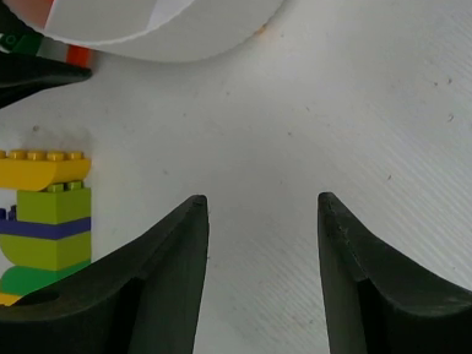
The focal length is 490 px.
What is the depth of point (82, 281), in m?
0.083
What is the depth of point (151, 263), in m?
0.091
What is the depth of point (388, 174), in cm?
26.0
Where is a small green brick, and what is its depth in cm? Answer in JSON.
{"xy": [52, 206], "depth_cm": 29.4}
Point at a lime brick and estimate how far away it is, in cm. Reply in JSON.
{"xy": [25, 251], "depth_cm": 30.1}
